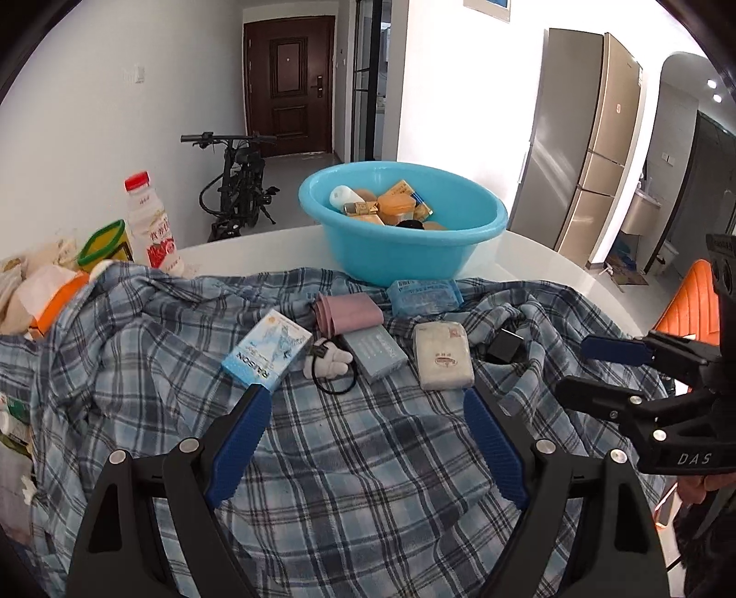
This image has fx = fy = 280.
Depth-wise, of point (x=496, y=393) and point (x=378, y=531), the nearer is point (x=378, y=531).
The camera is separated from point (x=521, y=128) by 1.39 m.
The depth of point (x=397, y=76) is 1.17 m.
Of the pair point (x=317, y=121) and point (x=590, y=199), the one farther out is point (x=317, y=121).
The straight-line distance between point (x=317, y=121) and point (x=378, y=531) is 4.36 m.
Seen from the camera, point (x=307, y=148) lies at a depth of 3.64 m.
